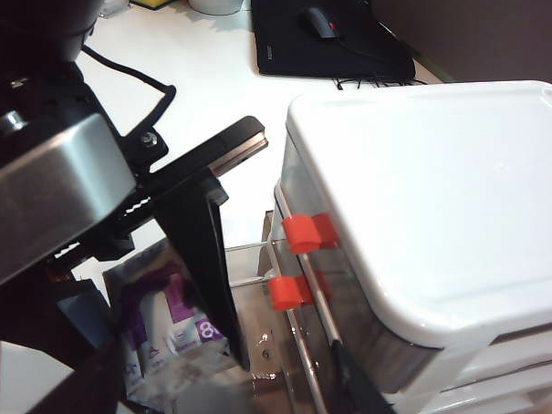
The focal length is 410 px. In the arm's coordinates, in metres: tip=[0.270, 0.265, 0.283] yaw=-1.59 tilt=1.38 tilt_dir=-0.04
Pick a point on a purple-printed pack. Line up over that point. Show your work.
Purple-printed pack: at (165, 327)
Where the gripper would land: (220, 389)
Offset right in the image ~ -0.025 m
Offset up in the image ~ 0.046 m
Image right, in the arm's axes = (cos(yaw), sin(yaw)) = (cos(-1.59), sin(-1.59)) = (-0.019, -1.000)
Image up, in the arm's axes = (-sin(yaw), cos(yaw)) = (1.000, -0.019)
Move = offset right * image right + offset up * image up = -0.025 * (-0.019, -1.000) + 0.046 * (1.000, -0.019) = (0.046, 0.024) m
Goal = tip + move = (0.270, 0.265) + (0.046, 0.024) = (0.316, 0.289) m
Distance to move = sqrt(0.046**2 + 0.024**2) = 0.052 m
Lined up before the move (within 0.02 m)? 0.052 >= 0.02, so no
